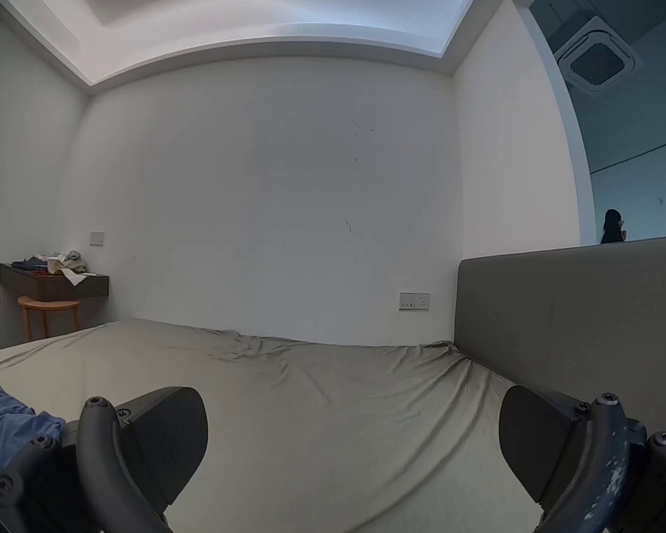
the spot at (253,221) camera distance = 140 cm
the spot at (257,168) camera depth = 141 cm
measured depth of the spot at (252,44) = 129 cm
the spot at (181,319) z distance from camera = 139 cm
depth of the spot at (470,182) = 130 cm
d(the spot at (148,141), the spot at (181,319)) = 125 cm
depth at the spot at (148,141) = 141 cm
